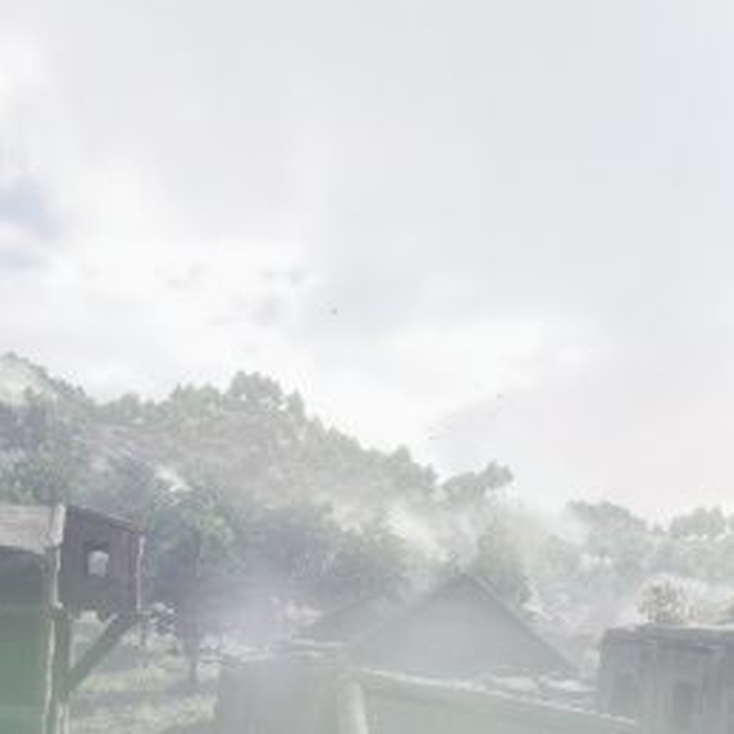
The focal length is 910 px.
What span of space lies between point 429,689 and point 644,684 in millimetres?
6553

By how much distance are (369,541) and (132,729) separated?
2321 centimetres

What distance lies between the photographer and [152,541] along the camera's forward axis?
198 feet

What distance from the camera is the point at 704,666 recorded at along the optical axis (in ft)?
54.7

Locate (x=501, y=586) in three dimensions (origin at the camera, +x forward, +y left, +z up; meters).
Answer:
(47.04, -7.22, -12.13)

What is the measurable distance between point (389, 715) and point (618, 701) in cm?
998

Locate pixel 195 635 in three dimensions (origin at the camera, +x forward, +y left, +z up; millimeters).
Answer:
(43271, 8363, -13528)

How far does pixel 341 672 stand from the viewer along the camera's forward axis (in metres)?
26.5

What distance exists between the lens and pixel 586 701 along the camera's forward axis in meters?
27.3

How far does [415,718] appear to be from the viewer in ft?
90.0

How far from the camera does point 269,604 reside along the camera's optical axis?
233ft

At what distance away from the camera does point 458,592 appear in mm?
29346

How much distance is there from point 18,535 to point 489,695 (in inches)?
609

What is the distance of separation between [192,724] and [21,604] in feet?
53.2

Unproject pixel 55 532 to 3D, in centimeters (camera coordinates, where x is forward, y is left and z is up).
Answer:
(2518, 855, -487)

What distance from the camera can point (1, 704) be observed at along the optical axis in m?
23.4

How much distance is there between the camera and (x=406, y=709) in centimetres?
2536

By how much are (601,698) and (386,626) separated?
970 cm
